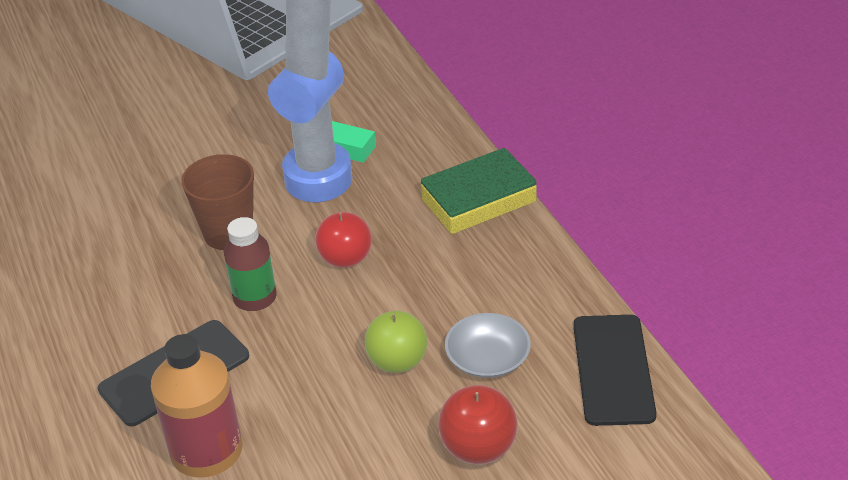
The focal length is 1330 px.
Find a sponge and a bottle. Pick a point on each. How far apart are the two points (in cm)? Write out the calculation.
Sponge: at (478, 190), depth ≈ 148.7 cm
Bottle: at (196, 409), depth ≈ 118.2 cm
Offset in the image plane ≈ 33.5 cm
Depth offset = 148.7 - 118.2 = 30.5 cm
Straight-line distance = √(offset in the image plane² + depth offset²) = √(33.5² + 30.5²) = 45.3 cm
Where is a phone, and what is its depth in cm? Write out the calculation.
Position in the image: (613, 370)
Opposite edges: (579, 374), (647, 365)
Apparent size = √((647 - 579)² + (374 - 365)²) = 69 px
Physical size ≈ 6.9 cm
Depth = focal length · physical size / apparent size = 1330 · 6.9 / 69 = 133.0 cm
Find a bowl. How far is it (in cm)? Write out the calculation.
Position in the image: (487, 345)
Opposite edges: (445, 345), (530, 345)
Apparent size = 530 - 445 = 85 px
Physical size ≈ 8.5 cm
Depth = focal length · physical size / apparent size = 1330 · 8.5 / 85 = 133.0 cm
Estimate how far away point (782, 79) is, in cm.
273.2
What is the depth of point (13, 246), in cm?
149.9
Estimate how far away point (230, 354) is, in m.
1.349
